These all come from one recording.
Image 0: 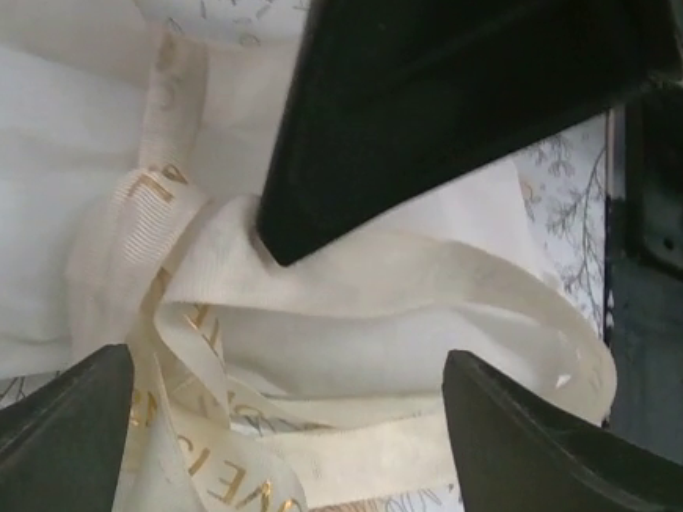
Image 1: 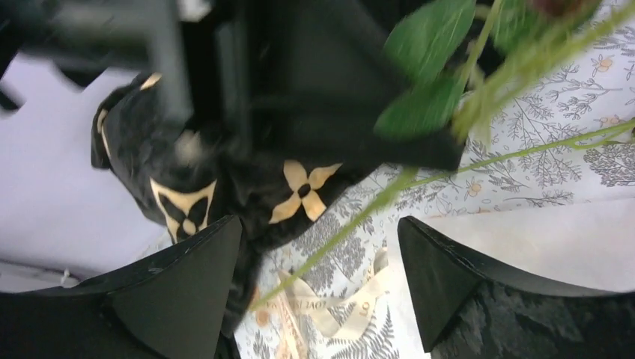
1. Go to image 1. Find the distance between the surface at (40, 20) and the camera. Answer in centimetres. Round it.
12
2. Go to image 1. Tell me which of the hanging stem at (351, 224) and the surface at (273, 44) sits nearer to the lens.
surface at (273, 44)
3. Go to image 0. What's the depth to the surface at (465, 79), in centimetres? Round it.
13
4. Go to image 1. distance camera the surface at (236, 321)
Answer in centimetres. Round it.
50
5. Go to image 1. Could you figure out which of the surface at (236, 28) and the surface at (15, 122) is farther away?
surface at (15, 122)
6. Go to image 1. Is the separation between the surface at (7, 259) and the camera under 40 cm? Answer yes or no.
no
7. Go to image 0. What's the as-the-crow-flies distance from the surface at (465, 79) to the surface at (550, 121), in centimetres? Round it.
2
